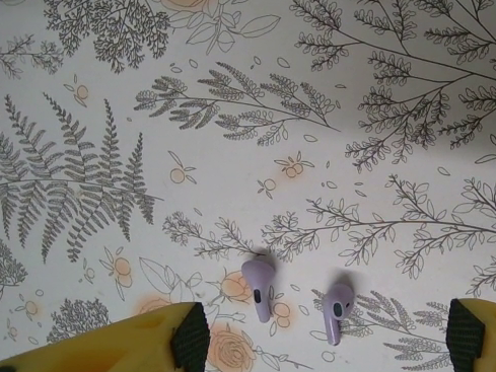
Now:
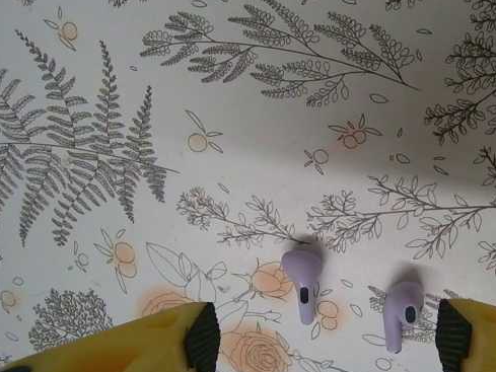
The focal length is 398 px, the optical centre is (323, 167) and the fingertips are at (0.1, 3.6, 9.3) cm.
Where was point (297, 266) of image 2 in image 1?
[254, 273]
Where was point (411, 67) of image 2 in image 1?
[333, 113]
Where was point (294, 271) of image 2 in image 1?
[251, 277]
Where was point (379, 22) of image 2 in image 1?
[307, 80]
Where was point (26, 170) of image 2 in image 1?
[48, 201]
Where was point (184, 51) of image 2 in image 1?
[166, 105]
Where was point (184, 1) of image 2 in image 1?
[165, 68]
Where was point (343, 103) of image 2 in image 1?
[284, 143]
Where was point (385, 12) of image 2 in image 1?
[311, 73]
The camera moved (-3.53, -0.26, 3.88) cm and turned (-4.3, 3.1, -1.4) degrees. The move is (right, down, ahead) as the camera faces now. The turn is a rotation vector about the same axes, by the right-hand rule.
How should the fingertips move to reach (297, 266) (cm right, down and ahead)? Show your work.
Match in image 1: (254, 273)
Lens distortion: small
With the camera's turn undone = (254, 273) rotated by (4.3, -3.1, 1.4) degrees = (231, 241)
Disparity in x = 231 - 297 = -66 px
Pixels from centre = 231 - 323 = -92 px
Depth = (focal length * move right - pixels from centre * move ahead) / disparity = (398 * (-3.53) - (-92) * 3.88) / (-66) = (-1404.94 - (-356.96)) / (-66) = -1047.98 / (-66) = 15.9 cm
Right of the camera = (x - centre x) * depth / focal length = (297 - 323) * 15.9 / 398 = -1.0 cm
Down from the camera = (y - centre y) * depth / focal length = (266 - 167) * 15.9 / 398 = 4.0 cm
Offset = (right, down, depth) - fingertips = (-1.0, 4.0, 15.9) - (0.1, 3.6, 9.3) = (-1.1, 0.4, 6.6) cm
Between the fingers? no
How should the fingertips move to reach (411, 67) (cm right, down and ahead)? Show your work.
Match in image 1: (333, 113)
Lens distortion: small
With the camera's turn undone = (333, 113) rotated by (4.3, -3.1, 1.4) degrees = (313, 82)
Disparity in x = 313 - 411 = -98 px
Pixels from centre = 313 - 323 = -10 px
Depth = (focal length * move right - pixels from centre * move ahead) / disparity = (398 * (-3.53) - (-10) * 3.88) / (-98) = (-1404.94 - (-38.8)) / (-98) = -1366.14 / (-98) = 13.9 cm
Right of the camera = (x - centre x) * depth / focal length = (411 - 323) * 13.9 / 398 = 3.1 cm
Down from the camera = (y - centre y) * depth / focal length = (67 - 167) * 13.9 / 398 = -3.5 cm
Offset = (right, down, depth) - fingertips = (3.1, -3.5, 13.9) - (0.1, 3.6, 9.3) = (3.0, -7.1, 4.6) cm
Between the fingers? no
